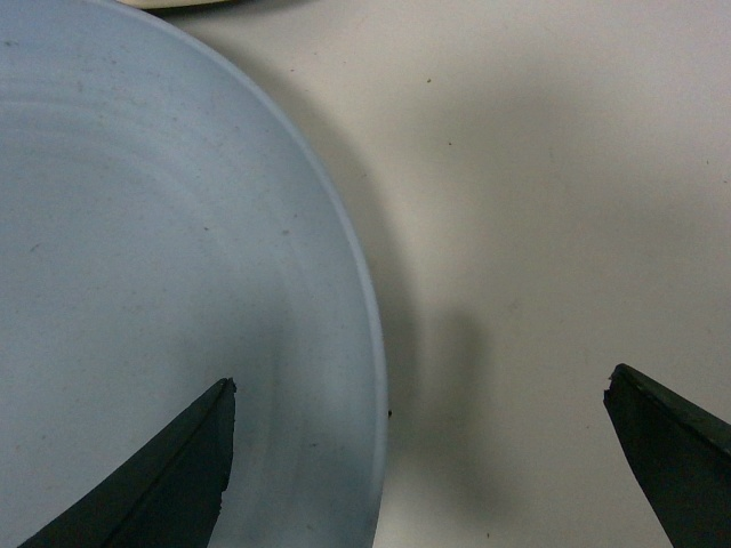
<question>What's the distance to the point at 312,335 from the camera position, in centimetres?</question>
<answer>around 11.9cm</answer>
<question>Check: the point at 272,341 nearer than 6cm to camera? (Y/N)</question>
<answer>N</answer>
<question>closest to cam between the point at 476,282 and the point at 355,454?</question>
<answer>the point at 355,454</answer>
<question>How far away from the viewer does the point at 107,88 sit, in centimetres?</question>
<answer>around 13.7cm</answer>
